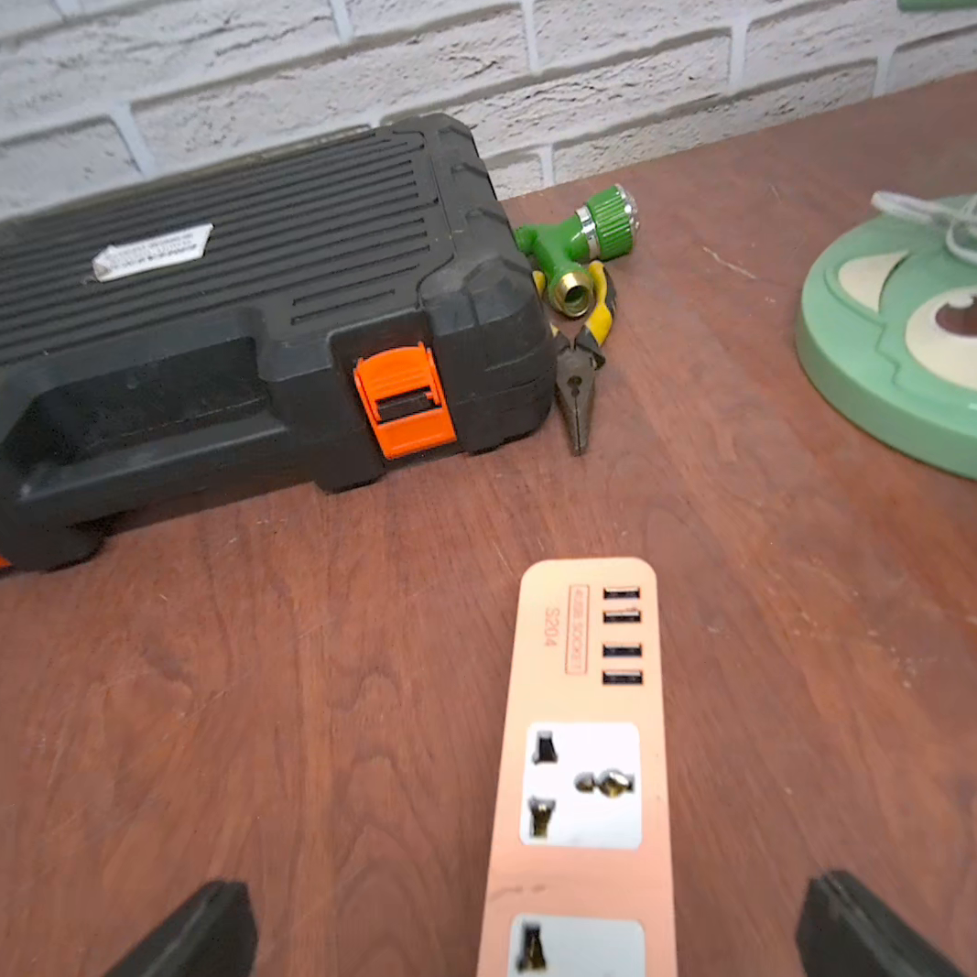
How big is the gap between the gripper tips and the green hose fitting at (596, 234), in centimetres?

39.0 cm

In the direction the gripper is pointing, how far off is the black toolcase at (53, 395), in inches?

8.5 in

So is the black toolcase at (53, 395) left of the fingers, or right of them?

left

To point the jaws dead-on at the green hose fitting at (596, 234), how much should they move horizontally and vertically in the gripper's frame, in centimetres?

right: 4.1 cm, up: 7.4 cm

